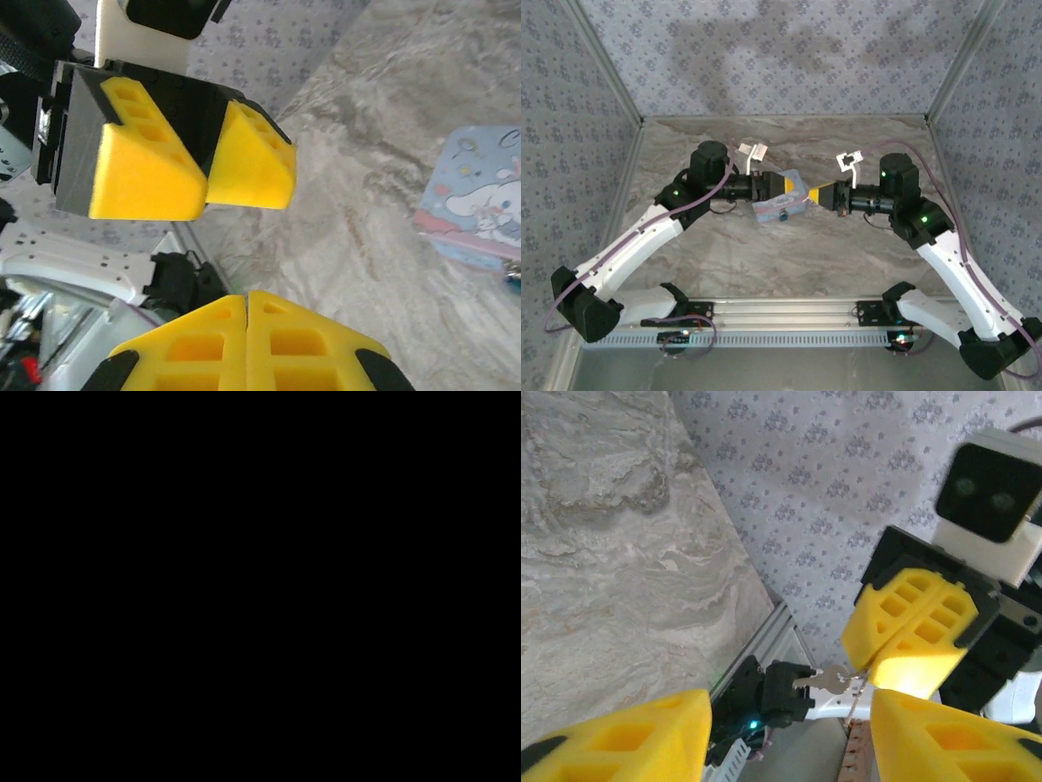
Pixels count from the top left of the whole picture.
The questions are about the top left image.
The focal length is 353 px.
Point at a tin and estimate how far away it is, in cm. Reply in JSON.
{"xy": [483, 198], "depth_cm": 31.9}
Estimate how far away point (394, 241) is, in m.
0.44
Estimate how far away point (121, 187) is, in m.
0.12
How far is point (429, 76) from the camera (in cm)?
53.7
